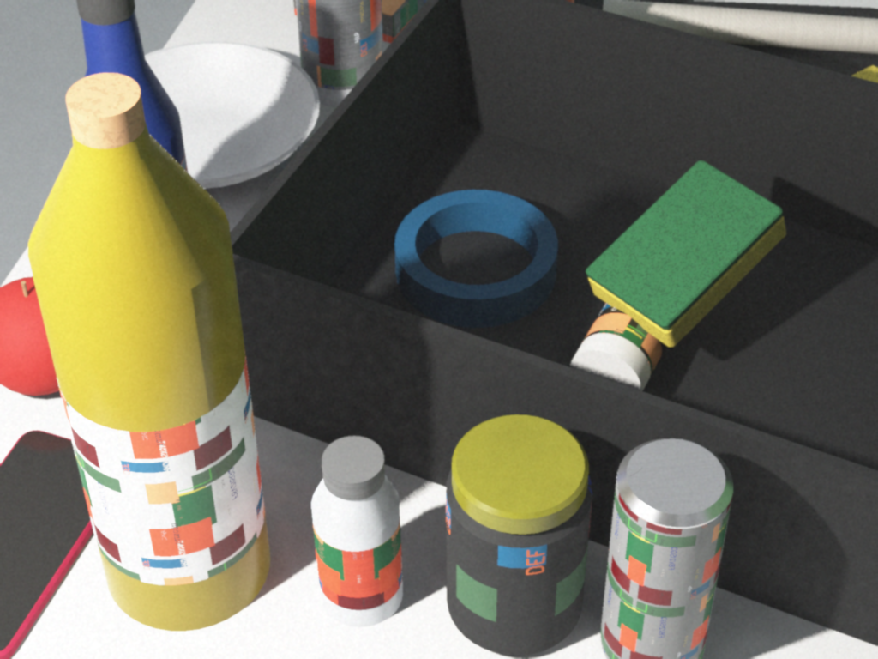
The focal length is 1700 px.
the bowl at (236, 107) / the jar at (517, 534) distance - 493 mm.
camera depth of the point at (265, 410) - 975 mm.
the jar at (517, 534) camera depth - 797 mm.
range the bottle at (357, 535) to the point at (850, 281) - 397 mm.
the bowl at (236, 107) z-depth - 1183 mm.
